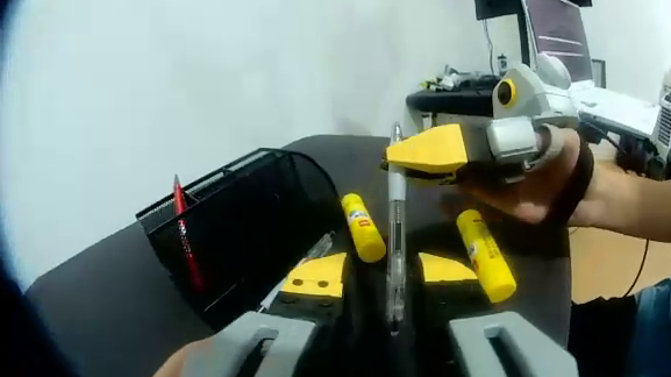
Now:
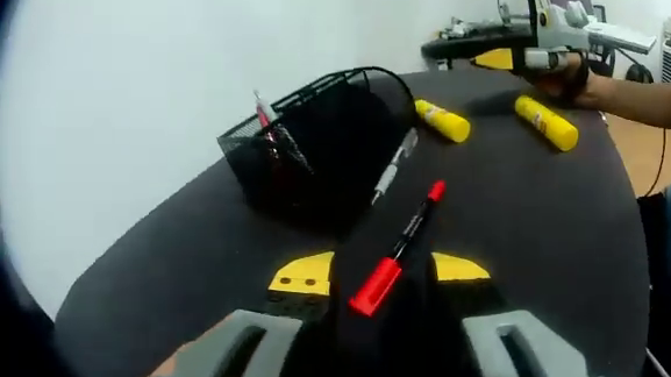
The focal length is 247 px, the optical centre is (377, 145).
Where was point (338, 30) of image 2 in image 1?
[311, 78]
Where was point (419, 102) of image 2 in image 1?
[348, 199]
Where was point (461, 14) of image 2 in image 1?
[457, 62]
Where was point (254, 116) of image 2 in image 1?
[169, 197]
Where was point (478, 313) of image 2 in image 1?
on the gripper
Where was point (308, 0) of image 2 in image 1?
[281, 44]
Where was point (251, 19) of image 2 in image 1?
[216, 61]
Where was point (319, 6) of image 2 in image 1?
[292, 51]
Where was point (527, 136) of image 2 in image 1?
hidden
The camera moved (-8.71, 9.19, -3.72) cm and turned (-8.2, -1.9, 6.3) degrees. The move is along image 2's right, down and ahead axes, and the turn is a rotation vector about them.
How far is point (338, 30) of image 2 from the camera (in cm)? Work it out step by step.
Same point in image 1: (311, 78)
Lens distortion: too large to triangulate
Depth ≈ 77.7 cm
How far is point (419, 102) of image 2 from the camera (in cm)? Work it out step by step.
Same point in image 1: (348, 199)
Lens distortion: small
With the camera's turn undone = (348, 199) rotated by (8.2, 1.9, -6.3) degrees = (361, 165)
Shift in y = 165 - 102 = 63 px
Pixels from centre = 165 - 145 = 20 px
Depth = (focal length * move down - pixels from centre * move ahead) / shift = (247 * 9.19 - 20 * (-3.72)) / 63 = (2269.93 - (-74.4)) / 63 = 2344.33 / 63 = 37.2 cm
